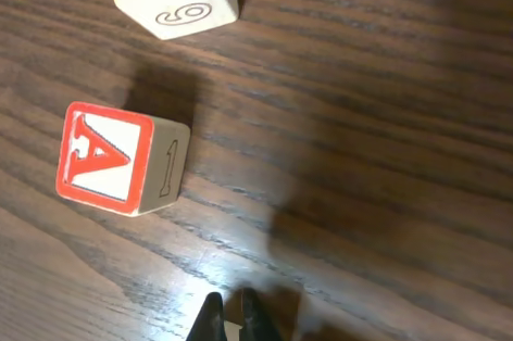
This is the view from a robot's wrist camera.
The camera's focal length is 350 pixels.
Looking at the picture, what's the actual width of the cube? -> 1.6 inches
